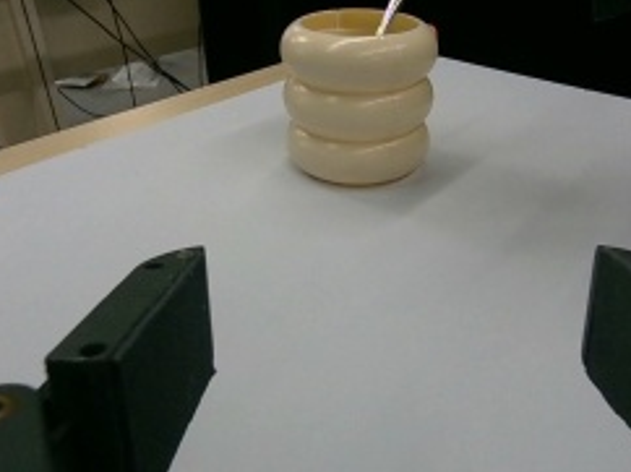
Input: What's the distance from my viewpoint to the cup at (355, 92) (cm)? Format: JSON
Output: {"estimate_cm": 35.5}
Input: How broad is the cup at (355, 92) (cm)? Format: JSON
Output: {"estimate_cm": 9.7}
